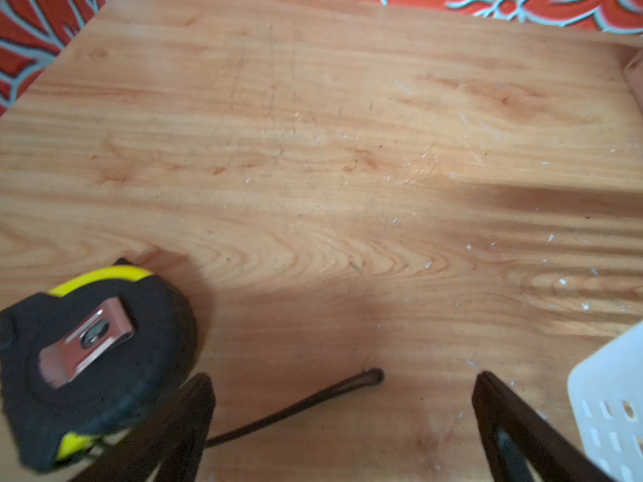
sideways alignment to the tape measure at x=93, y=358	left by 10.3 centimeters
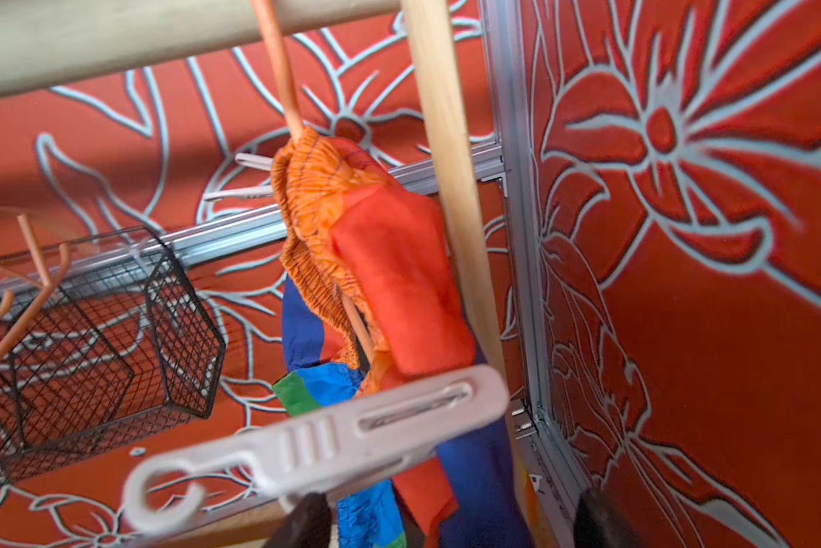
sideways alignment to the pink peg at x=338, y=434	left by 2.4 centimeters
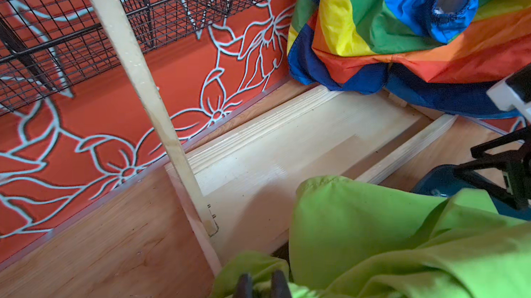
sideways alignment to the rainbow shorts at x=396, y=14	right by 21.7 centimeters
